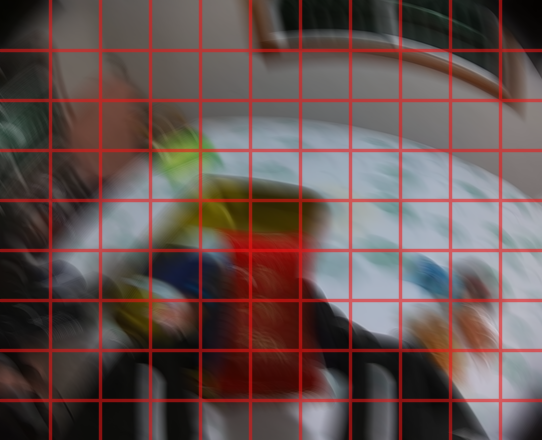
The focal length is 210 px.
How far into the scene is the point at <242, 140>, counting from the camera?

roughly 506 mm

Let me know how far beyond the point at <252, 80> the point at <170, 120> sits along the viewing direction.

roughly 447 mm

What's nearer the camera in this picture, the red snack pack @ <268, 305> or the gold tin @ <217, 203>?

the red snack pack

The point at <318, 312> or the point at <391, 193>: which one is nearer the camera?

the point at <318, 312>

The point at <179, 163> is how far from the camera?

roughly 408 mm

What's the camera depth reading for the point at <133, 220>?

roughly 358 mm

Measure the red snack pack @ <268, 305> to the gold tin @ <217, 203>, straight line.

roughly 235 mm

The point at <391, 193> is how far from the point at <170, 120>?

roughly 1853 mm

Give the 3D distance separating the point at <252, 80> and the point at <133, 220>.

roughly 1172 mm

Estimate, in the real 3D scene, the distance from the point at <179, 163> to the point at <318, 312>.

roughly 429 mm

